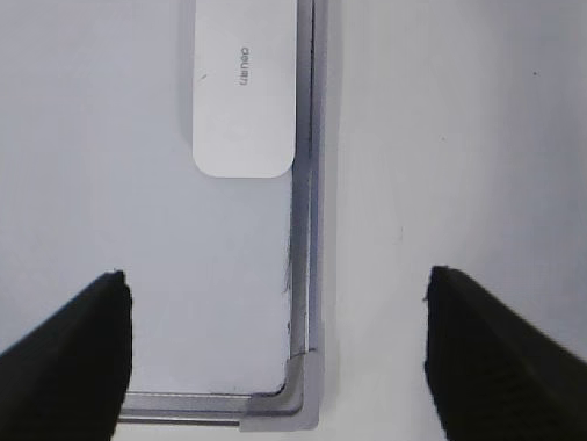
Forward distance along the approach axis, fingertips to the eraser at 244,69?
25.0 centimetres.
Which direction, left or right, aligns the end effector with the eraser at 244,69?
Left.
